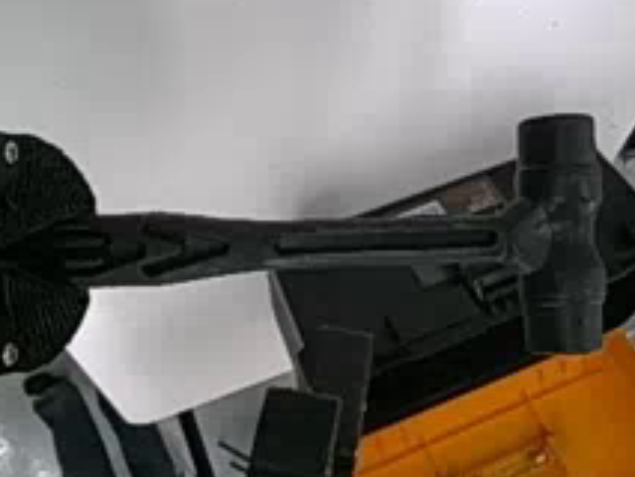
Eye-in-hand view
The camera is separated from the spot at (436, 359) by 670 millimeters.
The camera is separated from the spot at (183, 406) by 776 millimeters.
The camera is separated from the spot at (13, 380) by 2009 millimeters.
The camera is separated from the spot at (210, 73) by 383 millimeters.
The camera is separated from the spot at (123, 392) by 683 millimeters.
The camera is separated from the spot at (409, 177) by 567 millimeters.
